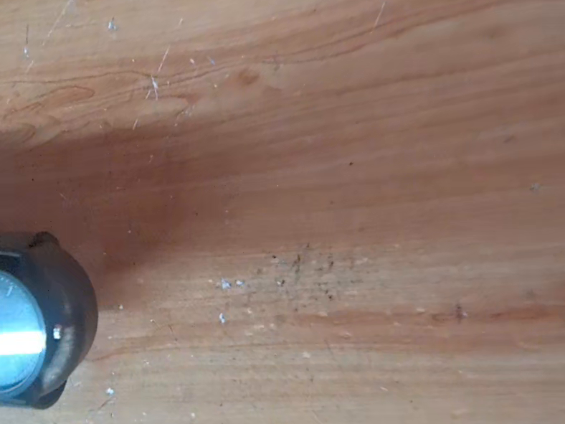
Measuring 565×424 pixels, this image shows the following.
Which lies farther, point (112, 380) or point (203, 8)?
point (203, 8)

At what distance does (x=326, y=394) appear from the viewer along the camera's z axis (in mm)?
225

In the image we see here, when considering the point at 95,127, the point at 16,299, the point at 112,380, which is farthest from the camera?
the point at 95,127

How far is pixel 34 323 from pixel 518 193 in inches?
8.05

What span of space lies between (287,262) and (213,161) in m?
0.056

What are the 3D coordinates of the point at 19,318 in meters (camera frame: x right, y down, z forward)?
(-0.079, 0.031, 0.133)

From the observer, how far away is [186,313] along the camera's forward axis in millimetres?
225

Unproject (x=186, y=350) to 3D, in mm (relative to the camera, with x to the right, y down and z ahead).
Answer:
(-44, 60, 222)

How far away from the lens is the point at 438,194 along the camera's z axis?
0.244 m

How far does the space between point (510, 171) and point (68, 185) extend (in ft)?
0.652

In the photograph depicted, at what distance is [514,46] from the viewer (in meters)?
0.259

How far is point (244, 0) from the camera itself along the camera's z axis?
25.5cm

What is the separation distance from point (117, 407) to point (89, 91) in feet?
0.493

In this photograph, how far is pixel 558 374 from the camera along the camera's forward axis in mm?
235

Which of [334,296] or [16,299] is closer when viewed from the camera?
[16,299]

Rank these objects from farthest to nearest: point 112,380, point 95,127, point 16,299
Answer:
1. point 95,127
2. point 112,380
3. point 16,299

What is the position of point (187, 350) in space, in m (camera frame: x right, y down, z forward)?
(-0.044, 0.060, 0.222)

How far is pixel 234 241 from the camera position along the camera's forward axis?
233mm

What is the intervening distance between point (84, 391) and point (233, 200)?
111mm

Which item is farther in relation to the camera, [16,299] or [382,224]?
[382,224]

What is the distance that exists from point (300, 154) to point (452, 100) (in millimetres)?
68

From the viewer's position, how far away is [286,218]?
237 millimetres

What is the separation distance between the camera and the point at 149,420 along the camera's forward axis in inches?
8.46
